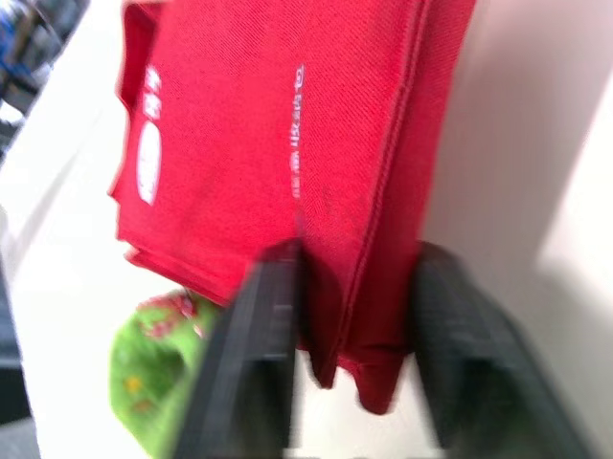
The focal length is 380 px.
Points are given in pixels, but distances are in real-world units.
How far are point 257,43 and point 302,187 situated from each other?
0.058 meters

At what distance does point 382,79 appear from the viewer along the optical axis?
0.074 metres

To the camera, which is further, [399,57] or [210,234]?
[210,234]

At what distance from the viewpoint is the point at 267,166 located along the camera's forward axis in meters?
0.113

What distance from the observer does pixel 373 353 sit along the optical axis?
0.252ft

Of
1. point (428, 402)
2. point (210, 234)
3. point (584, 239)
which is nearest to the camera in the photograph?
point (428, 402)

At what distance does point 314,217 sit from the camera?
8.6 cm

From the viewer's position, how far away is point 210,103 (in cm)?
13.8

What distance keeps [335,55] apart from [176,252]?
0.101 metres

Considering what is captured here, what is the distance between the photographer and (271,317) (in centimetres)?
6.4

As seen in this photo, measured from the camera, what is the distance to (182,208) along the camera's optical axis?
149 mm

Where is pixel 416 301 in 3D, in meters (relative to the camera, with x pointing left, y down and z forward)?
(-0.020, 0.014, 0.069)

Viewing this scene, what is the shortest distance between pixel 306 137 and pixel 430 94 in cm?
3.2

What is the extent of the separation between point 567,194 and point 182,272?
13.5 centimetres

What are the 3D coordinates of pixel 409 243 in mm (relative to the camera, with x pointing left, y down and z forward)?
(-20, 3, 73)

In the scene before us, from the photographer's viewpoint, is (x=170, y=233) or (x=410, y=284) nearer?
(x=410, y=284)

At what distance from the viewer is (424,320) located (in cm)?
6.6

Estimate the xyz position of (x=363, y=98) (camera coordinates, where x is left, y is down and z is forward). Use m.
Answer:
(-0.011, -0.028, 0.078)

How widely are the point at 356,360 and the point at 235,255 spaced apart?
0.064 meters

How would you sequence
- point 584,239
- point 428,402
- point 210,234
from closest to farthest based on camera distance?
1. point 428,402
2. point 584,239
3. point 210,234

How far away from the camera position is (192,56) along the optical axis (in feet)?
0.468

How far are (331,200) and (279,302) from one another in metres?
0.027
